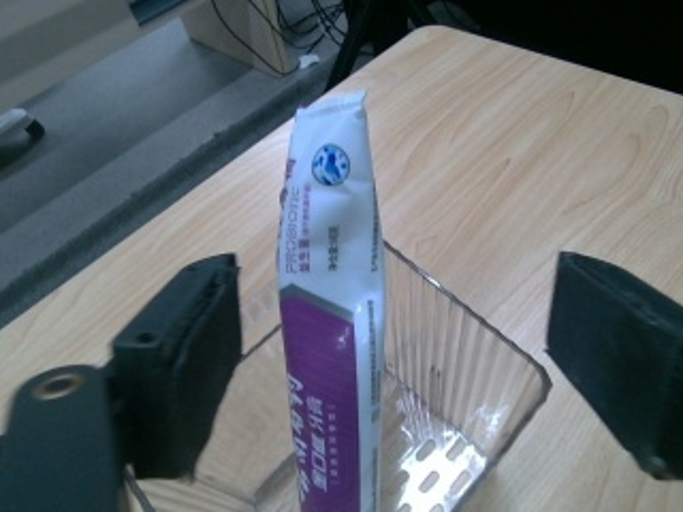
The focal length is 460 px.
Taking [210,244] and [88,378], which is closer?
[88,378]

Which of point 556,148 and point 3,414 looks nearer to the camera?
point 3,414

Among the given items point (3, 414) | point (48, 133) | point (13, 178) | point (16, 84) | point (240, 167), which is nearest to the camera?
point (3, 414)

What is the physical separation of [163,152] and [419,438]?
140.3cm

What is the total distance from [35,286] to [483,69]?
121.7cm

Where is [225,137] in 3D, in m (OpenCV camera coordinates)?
(-0.359, -0.366, 1.433)

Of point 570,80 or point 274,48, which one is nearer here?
point 570,80

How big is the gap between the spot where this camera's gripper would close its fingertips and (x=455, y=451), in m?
0.15

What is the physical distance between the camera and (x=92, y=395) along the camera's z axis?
6.2 centimetres

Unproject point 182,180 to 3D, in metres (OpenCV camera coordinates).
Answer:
(-0.459, -0.219, 1.343)

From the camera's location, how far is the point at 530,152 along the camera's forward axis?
1.120ft

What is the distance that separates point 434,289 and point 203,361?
0.312 ft

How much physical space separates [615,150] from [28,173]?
167.2cm

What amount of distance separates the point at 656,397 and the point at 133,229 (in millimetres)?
1337

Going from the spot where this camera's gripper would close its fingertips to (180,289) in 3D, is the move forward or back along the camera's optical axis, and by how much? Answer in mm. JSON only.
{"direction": "back", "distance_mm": 30}

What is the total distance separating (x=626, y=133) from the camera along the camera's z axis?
338mm

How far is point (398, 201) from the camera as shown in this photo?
0.33 m

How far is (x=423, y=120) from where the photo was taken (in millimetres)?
381

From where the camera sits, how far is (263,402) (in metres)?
0.20

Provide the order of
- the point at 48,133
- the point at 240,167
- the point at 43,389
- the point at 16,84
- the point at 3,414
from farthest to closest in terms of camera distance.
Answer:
the point at 48,133
the point at 16,84
the point at 240,167
the point at 3,414
the point at 43,389

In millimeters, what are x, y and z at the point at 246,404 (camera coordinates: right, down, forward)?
(-39, 60, 189)

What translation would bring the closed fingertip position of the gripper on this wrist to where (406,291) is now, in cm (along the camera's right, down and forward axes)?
(1.3, 0.6, 5.9)

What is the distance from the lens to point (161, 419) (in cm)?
6.9

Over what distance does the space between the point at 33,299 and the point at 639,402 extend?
136.7cm

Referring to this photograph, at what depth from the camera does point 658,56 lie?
950 mm

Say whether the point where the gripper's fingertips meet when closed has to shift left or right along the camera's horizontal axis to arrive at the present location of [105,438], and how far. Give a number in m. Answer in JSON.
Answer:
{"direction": "left", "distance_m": 0.038}

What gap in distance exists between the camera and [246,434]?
0.671 feet
